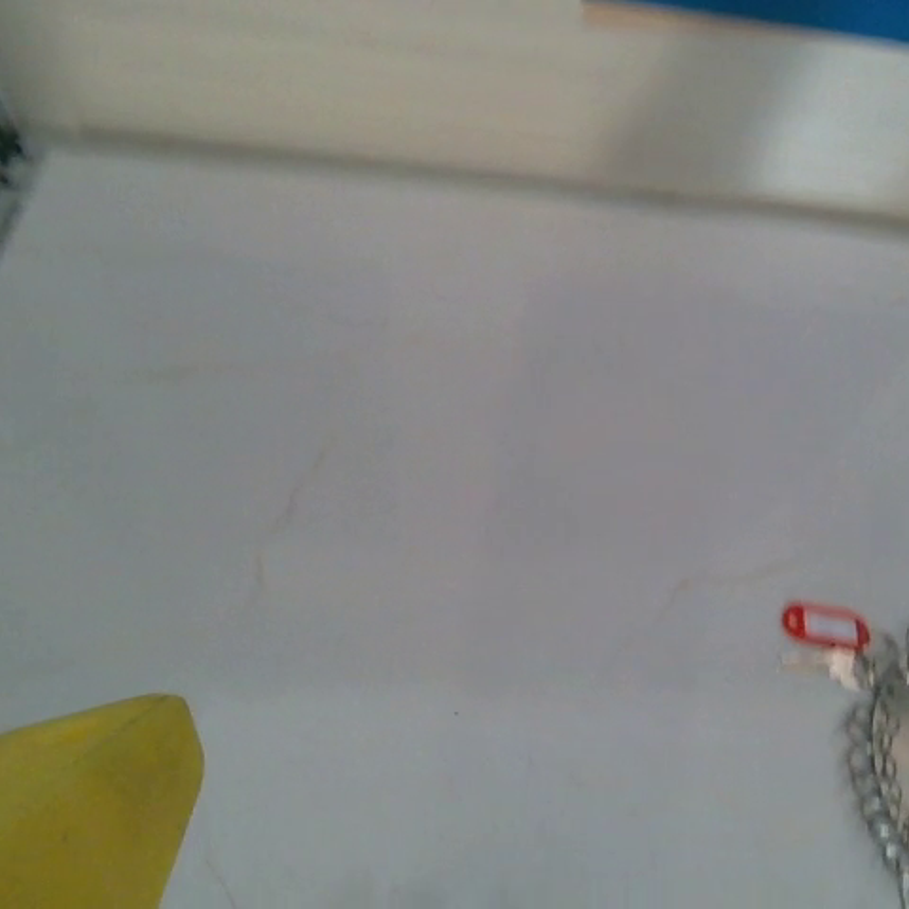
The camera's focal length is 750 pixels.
**Exercise: find the lateral displacement from the fingertips to the red-tagged key. Answer in cm.**
13.8 cm to the right.

**Still short of the red-tagged key after the jaws advance 10 cm straight ahead? Reply YES or NO.**
YES.

